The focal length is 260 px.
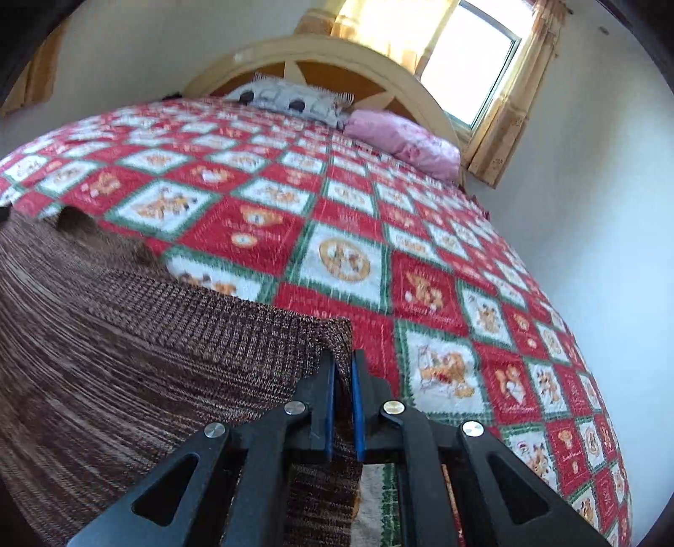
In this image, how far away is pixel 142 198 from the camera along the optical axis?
190 millimetres

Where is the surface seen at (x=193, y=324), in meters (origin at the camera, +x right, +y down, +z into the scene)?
(-0.074, 0.018, 0.116)

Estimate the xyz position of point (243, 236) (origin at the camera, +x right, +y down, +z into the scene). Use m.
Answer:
(-0.081, -0.045, 0.206)

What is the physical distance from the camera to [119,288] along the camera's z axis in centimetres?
11.0

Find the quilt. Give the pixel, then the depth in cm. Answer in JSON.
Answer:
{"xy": [379, 219], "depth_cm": 36.0}

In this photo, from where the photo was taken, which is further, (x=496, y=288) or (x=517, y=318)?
(x=496, y=288)

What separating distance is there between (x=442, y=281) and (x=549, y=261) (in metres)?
1.61

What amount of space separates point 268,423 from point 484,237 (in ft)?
2.24

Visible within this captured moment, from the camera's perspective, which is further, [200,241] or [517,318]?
[517,318]

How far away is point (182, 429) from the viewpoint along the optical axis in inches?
3.24

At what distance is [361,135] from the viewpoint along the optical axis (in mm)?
977

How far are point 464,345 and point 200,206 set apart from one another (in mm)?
285

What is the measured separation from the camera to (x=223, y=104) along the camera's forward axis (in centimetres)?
83.2

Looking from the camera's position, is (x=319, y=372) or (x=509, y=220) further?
(x=509, y=220)

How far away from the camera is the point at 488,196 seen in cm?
148.2

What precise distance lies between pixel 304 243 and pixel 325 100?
3.830 ft

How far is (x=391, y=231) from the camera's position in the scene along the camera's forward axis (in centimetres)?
34.5

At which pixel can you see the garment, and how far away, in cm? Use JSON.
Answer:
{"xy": [126, 345], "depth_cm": 9.2}

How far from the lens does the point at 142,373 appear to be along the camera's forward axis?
0.09 metres
